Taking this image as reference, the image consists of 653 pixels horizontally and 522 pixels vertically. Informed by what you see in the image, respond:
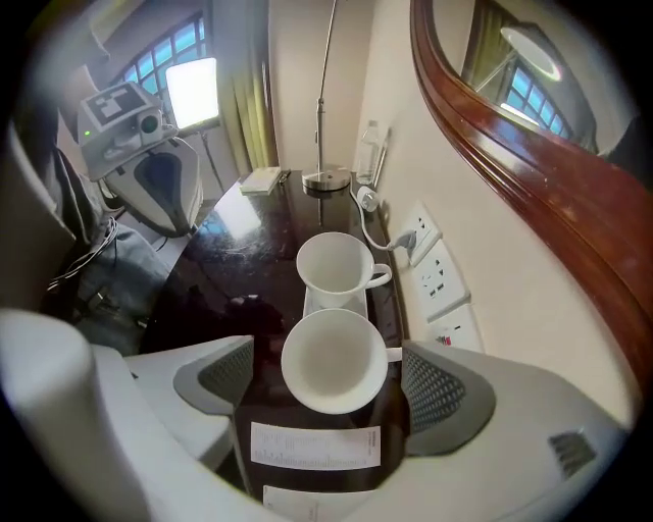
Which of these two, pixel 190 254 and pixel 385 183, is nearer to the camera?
pixel 190 254

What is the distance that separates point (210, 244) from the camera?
34.7 centimetres

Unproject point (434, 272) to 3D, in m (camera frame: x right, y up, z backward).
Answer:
(0.150, -0.012, -0.195)

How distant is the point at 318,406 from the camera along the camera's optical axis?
3.53 inches

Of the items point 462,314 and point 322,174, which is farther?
point 322,174

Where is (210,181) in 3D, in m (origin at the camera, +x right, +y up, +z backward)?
(-1.282, 0.893, -1.305)

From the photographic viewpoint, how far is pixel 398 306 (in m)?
0.279

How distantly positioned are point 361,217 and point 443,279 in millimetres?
280

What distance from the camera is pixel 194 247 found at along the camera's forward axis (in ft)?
1.113

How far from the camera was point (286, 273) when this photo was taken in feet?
1.009

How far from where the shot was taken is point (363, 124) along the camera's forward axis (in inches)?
27.81

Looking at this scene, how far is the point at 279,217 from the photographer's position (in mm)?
410

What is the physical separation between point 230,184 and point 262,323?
1.592 metres

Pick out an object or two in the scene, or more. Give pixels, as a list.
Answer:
- small white tray [337,303]
- water bottle [369,153]

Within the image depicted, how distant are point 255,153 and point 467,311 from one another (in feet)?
4.933

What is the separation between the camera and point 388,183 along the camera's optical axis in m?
0.400

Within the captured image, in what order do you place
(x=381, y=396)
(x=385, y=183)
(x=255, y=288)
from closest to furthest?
(x=381, y=396) < (x=255, y=288) < (x=385, y=183)

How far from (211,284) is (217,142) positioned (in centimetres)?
143.3
